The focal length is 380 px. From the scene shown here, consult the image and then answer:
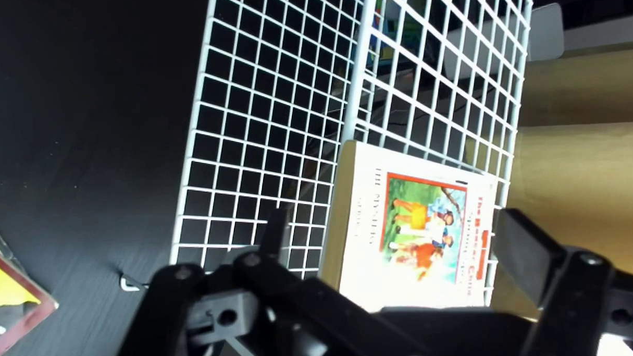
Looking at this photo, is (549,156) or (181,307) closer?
(181,307)

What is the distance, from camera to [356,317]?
8.4 cm

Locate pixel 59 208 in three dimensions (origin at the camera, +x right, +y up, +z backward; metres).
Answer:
(-0.300, -0.036, -0.448)

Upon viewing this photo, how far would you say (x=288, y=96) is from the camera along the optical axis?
0.671 m

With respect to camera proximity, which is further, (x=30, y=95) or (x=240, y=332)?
(x=30, y=95)

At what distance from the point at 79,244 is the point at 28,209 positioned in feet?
0.222

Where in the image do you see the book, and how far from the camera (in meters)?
(367, 273), 0.228 meters

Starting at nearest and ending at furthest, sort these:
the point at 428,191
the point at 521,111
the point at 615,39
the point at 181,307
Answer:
1. the point at 181,307
2. the point at 428,191
3. the point at 521,111
4. the point at 615,39

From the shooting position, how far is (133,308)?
513 mm

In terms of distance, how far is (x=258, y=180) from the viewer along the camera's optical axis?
0.638 meters

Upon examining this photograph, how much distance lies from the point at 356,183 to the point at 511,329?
0.130 meters

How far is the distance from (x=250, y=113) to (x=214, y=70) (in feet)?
0.281

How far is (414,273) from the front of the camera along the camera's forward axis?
262 millimetres

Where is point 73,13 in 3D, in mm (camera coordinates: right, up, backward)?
(-281, 191, -445)

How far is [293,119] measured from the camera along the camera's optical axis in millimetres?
680

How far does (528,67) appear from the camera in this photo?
0.612 m

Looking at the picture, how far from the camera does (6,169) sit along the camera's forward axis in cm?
41.2

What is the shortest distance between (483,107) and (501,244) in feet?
0.688
